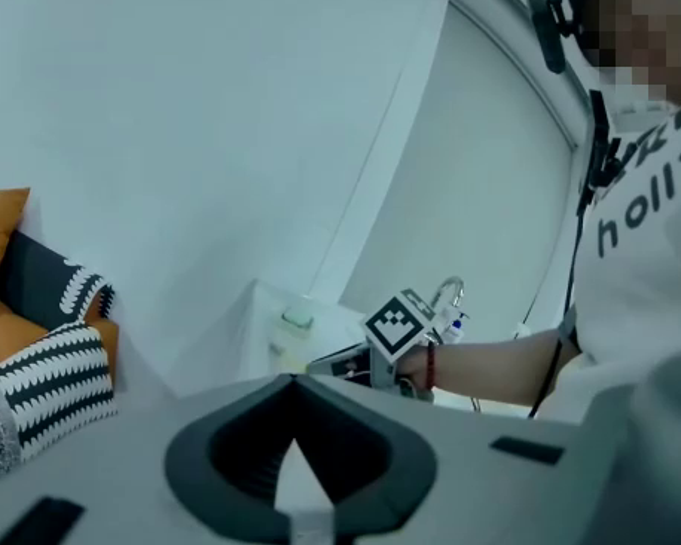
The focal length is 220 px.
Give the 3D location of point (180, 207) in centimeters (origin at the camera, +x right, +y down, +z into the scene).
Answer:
(-39.1, -16.5, 45.5)

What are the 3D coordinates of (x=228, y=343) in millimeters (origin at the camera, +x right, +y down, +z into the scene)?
(-314, 209, 573)

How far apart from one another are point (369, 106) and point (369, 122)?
5.2 cm

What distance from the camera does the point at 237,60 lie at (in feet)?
1.36

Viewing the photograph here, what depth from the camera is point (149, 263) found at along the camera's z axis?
45.2 centimetres

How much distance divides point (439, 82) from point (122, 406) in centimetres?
181.3

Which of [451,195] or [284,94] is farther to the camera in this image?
[451,195]

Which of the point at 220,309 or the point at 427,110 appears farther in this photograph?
the point at 427,110

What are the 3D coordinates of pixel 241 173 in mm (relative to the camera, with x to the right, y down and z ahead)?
(-238, -251, 491)

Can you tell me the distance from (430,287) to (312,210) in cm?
67.8

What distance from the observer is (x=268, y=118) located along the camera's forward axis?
1.580 ft

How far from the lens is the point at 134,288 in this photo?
1.471ft

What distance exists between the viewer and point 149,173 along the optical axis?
15.97 inches

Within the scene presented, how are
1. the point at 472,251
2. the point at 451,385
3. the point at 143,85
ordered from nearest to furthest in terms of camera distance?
the point at 451,385, the point at 143,85, the point at 472,251

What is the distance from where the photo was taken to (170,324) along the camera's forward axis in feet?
1.65

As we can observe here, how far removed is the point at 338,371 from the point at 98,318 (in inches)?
26.11

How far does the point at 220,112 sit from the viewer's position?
17.19 inches

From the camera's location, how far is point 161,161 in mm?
411

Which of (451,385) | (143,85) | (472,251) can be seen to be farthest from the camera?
(472,251)

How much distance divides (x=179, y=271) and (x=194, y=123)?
1.272ft

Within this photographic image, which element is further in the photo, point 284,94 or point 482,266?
point 482,266

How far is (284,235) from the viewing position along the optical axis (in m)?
0.56

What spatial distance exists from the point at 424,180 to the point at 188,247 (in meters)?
0.88
